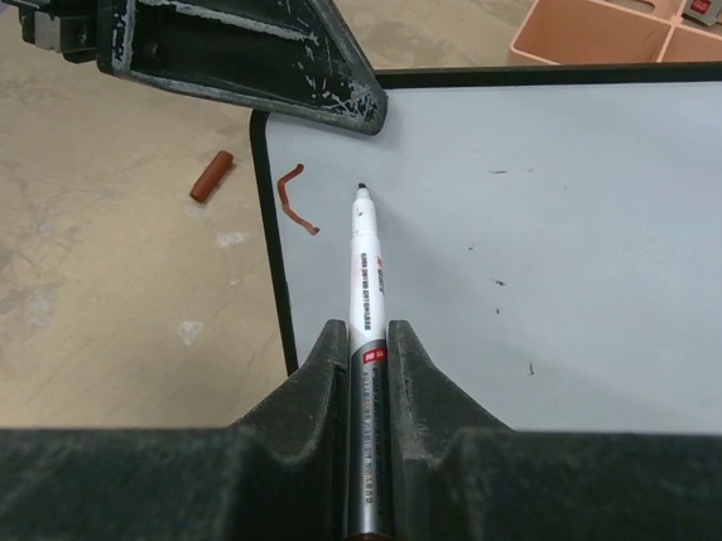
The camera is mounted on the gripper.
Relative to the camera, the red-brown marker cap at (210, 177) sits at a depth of 40 cm.
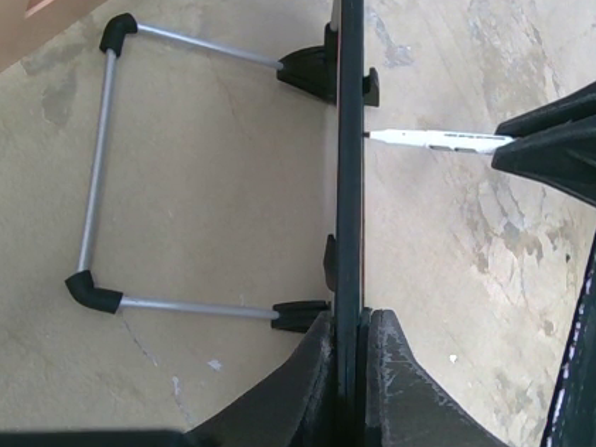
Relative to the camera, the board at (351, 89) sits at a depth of 16 cm.
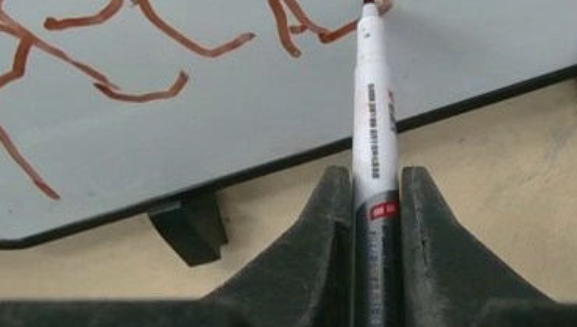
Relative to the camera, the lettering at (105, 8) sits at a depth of 19 cm.
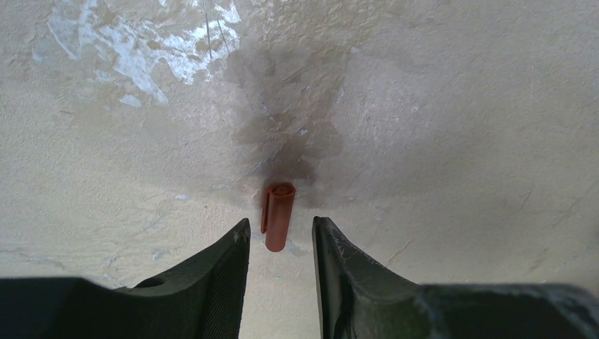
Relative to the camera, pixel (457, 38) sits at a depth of 11 cm.
